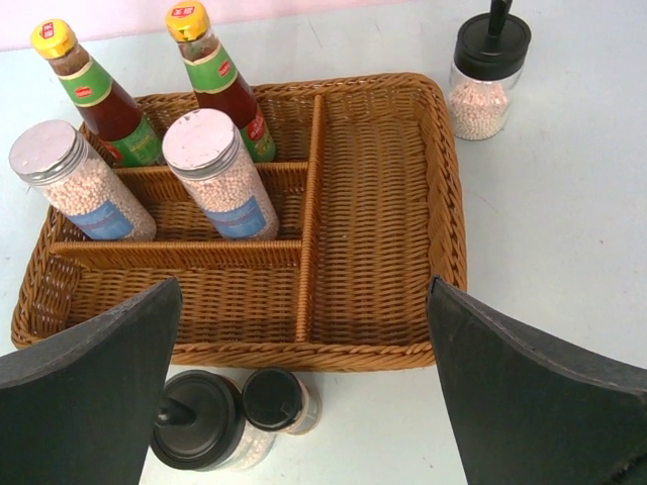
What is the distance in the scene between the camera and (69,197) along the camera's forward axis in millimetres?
356

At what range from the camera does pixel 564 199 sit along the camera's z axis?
0.428 m

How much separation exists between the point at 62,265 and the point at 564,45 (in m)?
0.605

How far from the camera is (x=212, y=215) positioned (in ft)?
1.207

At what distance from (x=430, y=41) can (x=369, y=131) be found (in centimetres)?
16.3

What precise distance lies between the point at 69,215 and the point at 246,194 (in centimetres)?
16.5

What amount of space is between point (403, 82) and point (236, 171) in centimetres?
21.4

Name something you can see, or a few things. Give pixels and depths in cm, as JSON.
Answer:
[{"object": "big jar", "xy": [196, 419], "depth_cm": 27.6}, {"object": "bench", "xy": [582, 263], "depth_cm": 39.9}]

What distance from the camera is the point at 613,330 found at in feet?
1.215

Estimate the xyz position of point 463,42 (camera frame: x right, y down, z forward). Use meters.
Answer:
(0.125, -0.179, 0.394)

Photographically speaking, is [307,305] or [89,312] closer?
[307,305]

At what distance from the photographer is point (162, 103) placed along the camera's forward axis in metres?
0.484

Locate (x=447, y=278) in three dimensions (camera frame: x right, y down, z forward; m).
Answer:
(0.097, 0.028, 0.347)

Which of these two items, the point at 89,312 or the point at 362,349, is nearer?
the point at 362,349

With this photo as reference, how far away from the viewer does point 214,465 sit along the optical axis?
276 mm

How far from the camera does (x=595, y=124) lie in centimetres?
46.1

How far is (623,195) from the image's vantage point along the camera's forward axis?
422 millimetres

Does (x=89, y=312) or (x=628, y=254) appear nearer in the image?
(x=628, y=254)
